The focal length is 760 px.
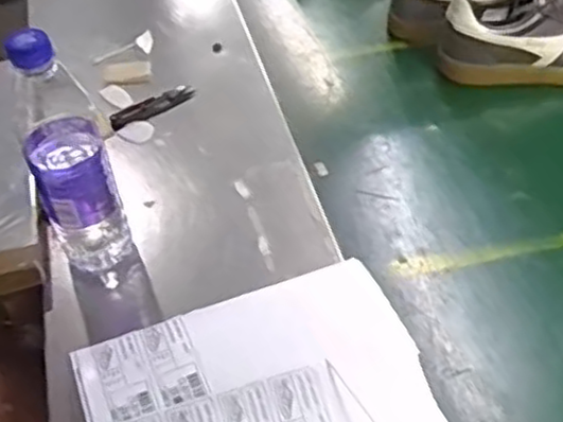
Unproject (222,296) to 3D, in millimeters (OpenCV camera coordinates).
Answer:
(-52, 74, 664)

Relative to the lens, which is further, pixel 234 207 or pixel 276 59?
pixel 276 59

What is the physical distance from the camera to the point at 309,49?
96.7cm

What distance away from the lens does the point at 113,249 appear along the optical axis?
68.9 cm

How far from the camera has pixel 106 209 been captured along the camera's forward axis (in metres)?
0.648

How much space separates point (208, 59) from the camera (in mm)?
919

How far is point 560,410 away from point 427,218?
223mm

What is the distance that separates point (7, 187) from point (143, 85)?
233 millimetres

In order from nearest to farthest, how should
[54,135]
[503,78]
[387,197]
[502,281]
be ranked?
[54,135], [502,281], [387,197], [503,78]

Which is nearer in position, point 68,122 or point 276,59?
point 68,122

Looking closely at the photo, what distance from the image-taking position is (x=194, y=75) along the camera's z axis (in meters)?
0.906

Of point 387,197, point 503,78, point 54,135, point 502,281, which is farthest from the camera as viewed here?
point 503,78

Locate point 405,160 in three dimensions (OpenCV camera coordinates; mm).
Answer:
(131, -53, 805)

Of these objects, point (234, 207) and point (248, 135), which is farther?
point (248, 135)

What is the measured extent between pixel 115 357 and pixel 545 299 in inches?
14.86

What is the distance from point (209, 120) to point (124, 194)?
0.149 meters

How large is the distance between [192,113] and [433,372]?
39.2 centimetres

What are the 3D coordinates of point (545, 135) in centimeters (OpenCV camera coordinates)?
(29.5, -8.5, 85.4)

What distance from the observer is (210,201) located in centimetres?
74.3

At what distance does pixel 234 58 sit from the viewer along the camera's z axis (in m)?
0.923

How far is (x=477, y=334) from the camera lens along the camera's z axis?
66.4cm

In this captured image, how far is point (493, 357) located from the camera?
64.8 centimetres

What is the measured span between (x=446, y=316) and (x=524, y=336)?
0.219 ft
